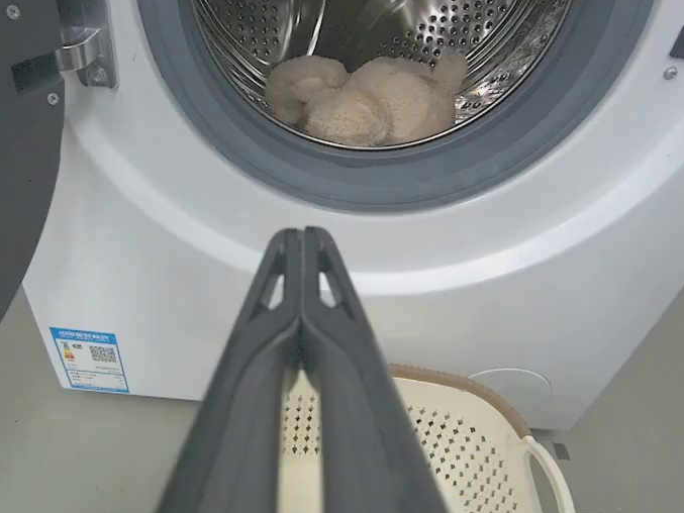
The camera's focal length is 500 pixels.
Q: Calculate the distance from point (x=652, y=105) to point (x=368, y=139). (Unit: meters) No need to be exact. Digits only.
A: 0.24
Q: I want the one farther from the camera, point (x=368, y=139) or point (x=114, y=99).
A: point (x=368, y=139)
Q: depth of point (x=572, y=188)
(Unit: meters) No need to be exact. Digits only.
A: 0.41
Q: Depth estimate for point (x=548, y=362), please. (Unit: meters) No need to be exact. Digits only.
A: 0.53
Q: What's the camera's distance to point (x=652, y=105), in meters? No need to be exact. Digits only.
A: 0.36
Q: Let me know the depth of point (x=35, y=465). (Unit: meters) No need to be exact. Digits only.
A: 0.54
